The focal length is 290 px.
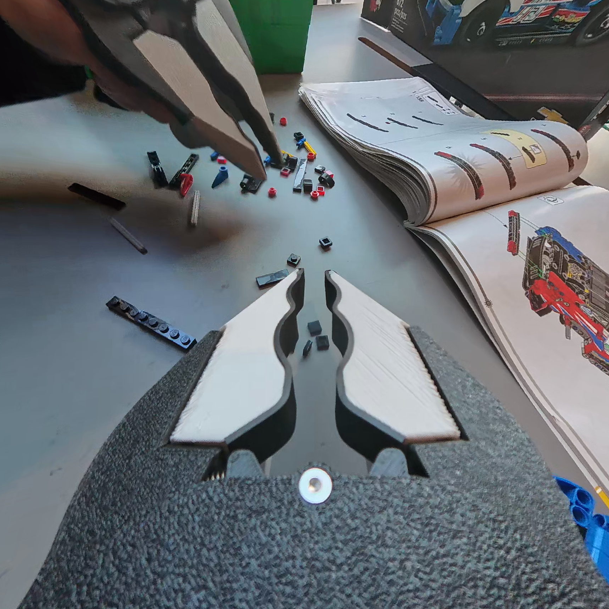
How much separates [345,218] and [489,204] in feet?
0.423

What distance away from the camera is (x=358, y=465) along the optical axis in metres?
0.154

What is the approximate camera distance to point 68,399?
0.163 meters

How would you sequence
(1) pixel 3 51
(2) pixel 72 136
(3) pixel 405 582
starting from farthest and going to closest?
(2) pixel 72 136 > (1) pixel 3 51 > (3) pixel 405 582

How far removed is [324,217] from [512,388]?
7.48 inches

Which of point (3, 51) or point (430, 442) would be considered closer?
point (430, 442)

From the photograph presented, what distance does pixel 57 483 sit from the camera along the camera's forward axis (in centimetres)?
14.4

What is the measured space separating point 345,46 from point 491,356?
0.525 meters

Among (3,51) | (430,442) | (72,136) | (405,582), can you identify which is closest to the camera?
(405,582)

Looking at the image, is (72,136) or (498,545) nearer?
(498,545)

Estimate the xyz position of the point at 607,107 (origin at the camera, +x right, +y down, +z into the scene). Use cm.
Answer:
(35.0, -22.7, 30.9)

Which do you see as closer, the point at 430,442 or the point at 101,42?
the point at 430,442

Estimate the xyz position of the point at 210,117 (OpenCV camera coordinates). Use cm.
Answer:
(-5.9, -11.9, 18.5)

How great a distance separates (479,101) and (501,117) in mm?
44

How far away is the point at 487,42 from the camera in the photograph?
14.74 inches

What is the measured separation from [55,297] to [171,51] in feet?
0.546

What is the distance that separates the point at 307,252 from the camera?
0.749ft

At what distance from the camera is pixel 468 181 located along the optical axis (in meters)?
0.219

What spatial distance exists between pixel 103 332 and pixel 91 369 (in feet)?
0.078

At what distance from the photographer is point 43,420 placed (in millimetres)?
157

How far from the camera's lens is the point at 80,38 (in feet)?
0.552

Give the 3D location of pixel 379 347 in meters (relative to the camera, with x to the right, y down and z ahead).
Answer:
(0.024, 0.013, 0.087)

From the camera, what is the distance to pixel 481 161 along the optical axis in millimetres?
224
